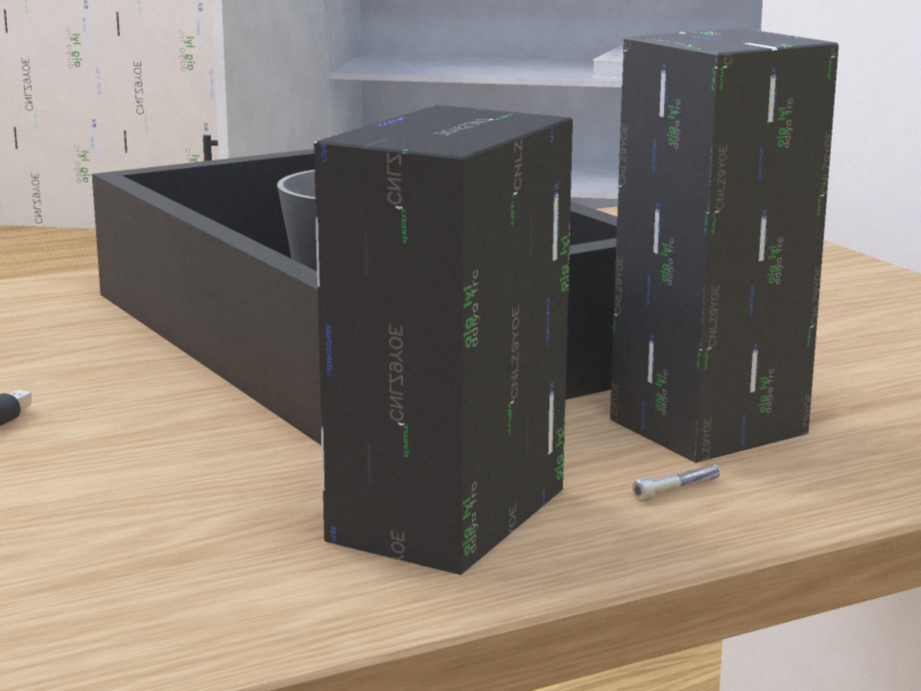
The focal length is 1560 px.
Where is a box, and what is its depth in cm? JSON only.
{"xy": [442, 329], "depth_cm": 56.8}
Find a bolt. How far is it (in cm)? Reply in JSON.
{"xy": [673, 482], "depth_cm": 66.7}
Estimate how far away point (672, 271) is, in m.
0.69
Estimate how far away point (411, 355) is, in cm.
57.8
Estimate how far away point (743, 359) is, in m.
0.70
